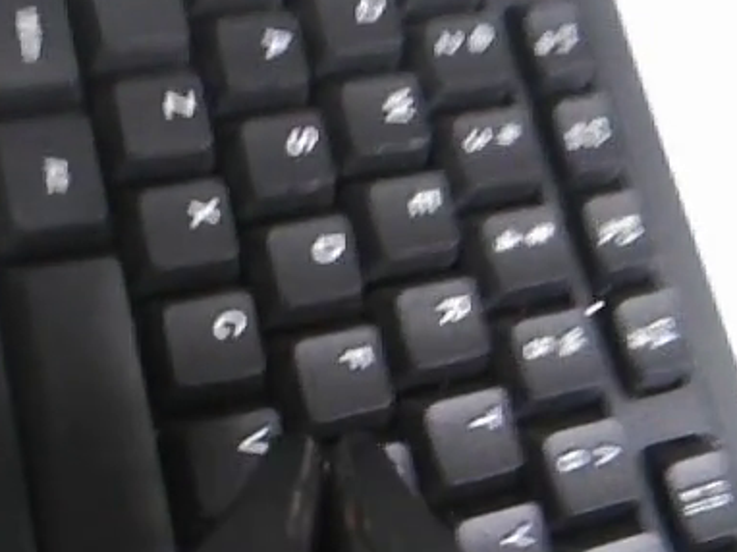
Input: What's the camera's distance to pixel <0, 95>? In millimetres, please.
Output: 148 mm.
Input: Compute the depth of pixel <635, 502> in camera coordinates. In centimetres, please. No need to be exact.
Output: 16 cm.
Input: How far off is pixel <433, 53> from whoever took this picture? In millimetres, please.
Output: 173 mm.
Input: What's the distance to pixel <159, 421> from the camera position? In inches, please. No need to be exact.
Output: 6 in.
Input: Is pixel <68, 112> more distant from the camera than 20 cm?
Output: No.
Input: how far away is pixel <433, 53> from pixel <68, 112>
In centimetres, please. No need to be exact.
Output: 7 cm.
